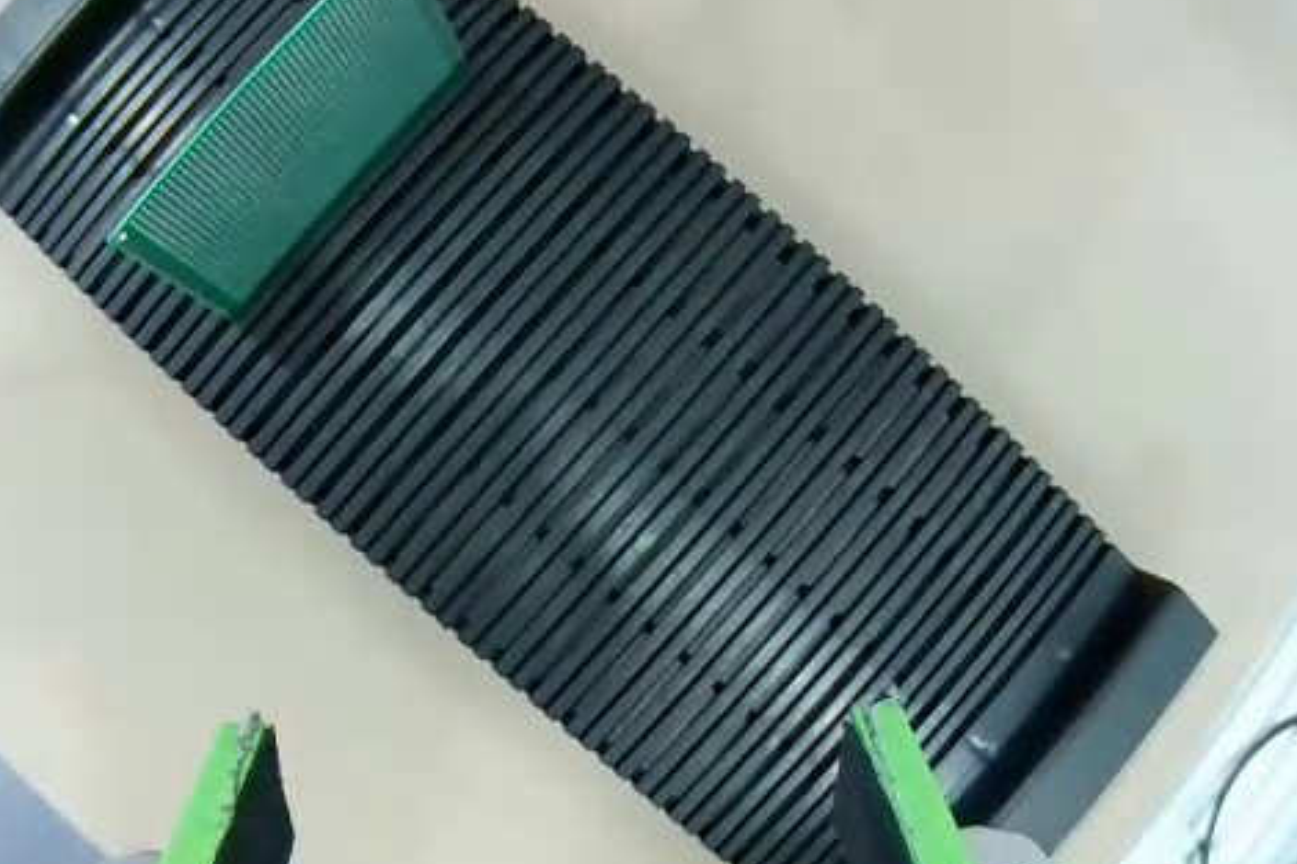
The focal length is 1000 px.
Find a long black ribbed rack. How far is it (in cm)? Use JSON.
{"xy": [558, 374], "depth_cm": 32.8}
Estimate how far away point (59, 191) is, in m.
0.32
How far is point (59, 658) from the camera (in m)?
0.34
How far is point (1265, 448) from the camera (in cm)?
35.6
